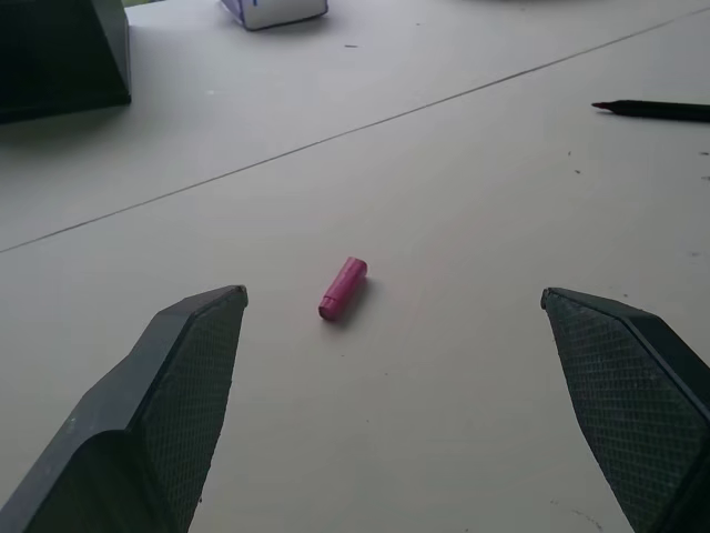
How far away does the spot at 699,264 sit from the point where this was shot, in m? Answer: 0.20 m.
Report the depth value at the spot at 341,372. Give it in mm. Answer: 173 mm.
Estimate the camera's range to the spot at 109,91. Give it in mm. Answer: 323 mm.
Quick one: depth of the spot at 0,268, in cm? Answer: 22 cm.
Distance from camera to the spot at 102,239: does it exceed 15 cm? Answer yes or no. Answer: Yes.
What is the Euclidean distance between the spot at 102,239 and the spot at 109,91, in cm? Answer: 16 cm.
